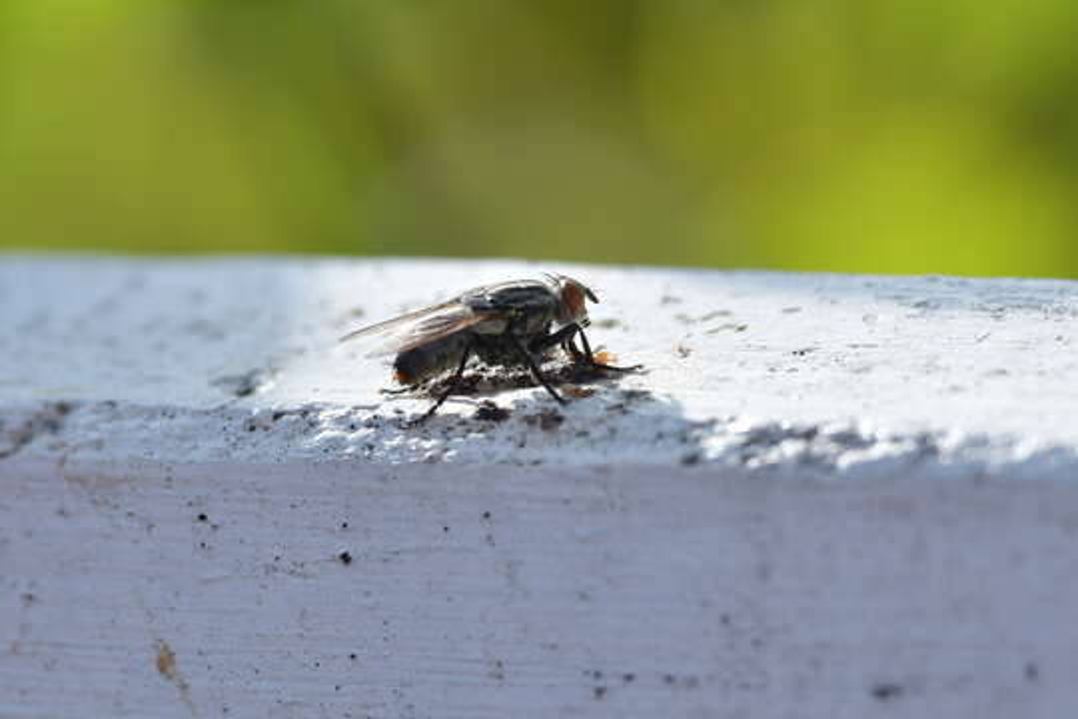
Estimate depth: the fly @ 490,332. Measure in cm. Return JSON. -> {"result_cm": 7.5}
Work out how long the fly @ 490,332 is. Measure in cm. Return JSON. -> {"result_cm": 1.1}
